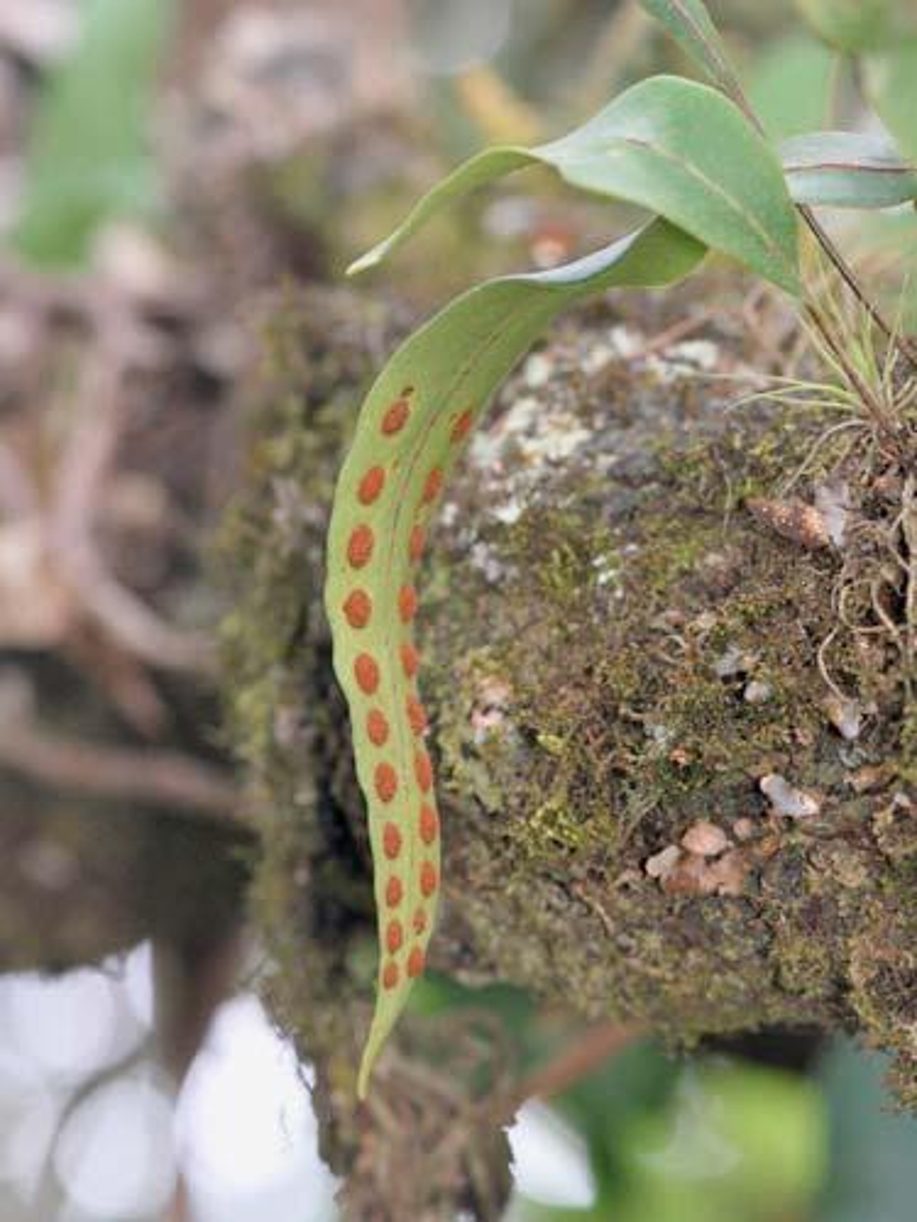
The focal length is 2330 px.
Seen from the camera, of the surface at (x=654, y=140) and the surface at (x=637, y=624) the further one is the surface at (x=637, y=624).
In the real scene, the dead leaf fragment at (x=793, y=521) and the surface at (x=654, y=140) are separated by 5.6 centimeters, point to point.
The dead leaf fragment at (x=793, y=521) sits 28.2 centimeters from the camera.
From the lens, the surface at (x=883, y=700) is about 27.4 centimeters away.
